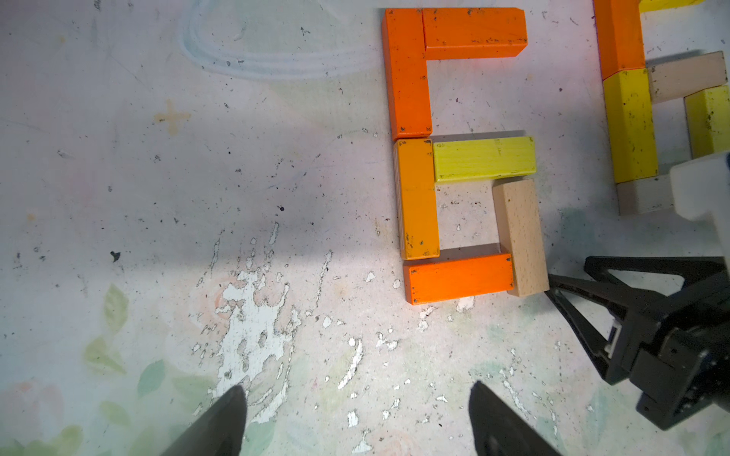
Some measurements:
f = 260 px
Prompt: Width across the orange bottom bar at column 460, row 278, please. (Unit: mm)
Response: Best guess: 39mm.

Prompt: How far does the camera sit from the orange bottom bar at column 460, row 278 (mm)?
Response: Depth: 205mm.

